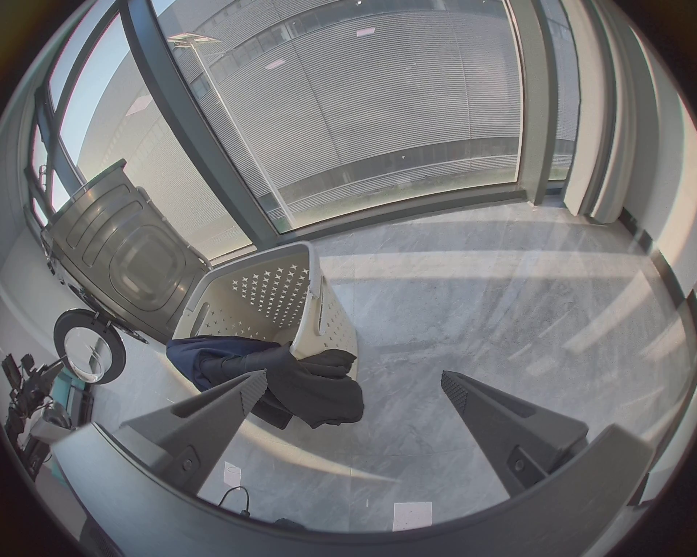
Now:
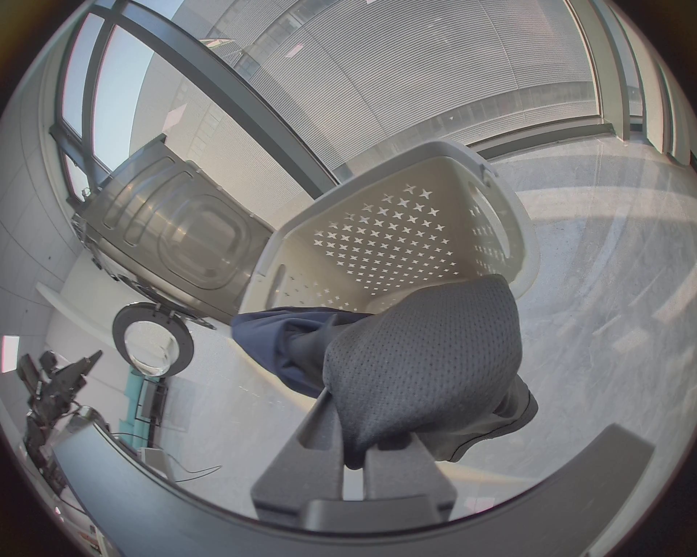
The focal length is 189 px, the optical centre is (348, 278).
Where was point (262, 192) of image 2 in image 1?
[203, 216]
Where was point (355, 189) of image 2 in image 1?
[260, 260]
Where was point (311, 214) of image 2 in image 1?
[230, 270]
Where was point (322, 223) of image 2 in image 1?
[238, 277]
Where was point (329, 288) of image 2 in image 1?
[242, 321]
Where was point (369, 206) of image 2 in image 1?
[268, 272]
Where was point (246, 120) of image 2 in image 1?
[198, 157]
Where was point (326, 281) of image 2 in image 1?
[240, 316]
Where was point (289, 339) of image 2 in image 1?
[202, 361]
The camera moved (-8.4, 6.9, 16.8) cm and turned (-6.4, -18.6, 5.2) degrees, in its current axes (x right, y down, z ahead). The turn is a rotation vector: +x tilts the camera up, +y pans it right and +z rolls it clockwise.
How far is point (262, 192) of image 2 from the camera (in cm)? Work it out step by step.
Same point in image 1: (203, 216)
Lens distortion: too large to triangulate
Estimated depth ≈ 100.5 cm
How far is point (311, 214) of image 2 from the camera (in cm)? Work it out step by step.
Same point in image 1: (230, 270)
Lens distortion: too large to triangulate
Estimated depth ≈ 35.2 cm
